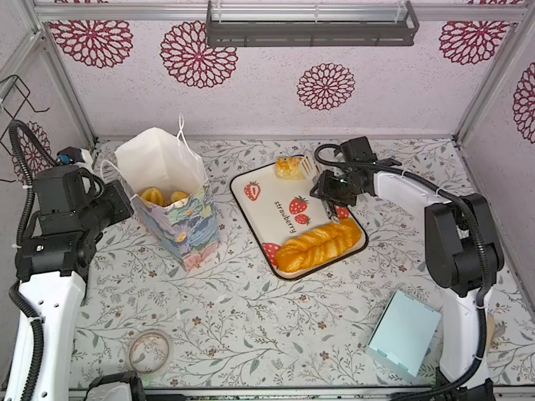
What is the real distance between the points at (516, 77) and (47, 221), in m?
1.131
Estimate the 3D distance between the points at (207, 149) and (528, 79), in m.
0.887
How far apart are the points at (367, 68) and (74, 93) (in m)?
0.839
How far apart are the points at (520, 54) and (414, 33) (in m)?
0.341
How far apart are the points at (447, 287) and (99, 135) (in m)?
1.094
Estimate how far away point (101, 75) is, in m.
1.106
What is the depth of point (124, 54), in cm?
105.5
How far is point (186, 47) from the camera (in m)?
1.038
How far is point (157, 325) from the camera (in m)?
0.877
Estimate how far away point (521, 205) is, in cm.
101.5
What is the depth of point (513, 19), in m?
0.961
